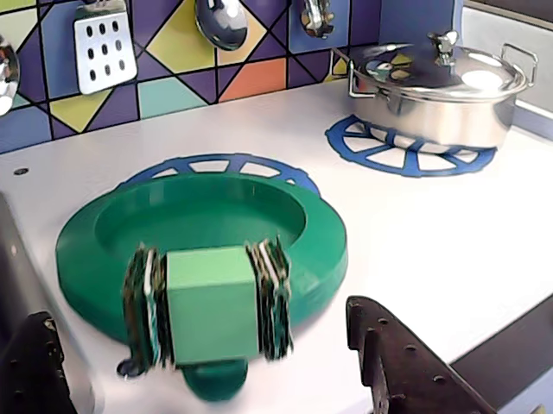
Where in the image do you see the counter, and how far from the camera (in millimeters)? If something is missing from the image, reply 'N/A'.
<415, 241>, 255 mm
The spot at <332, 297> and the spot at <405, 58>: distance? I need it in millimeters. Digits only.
206
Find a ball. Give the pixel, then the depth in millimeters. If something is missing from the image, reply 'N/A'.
N/A
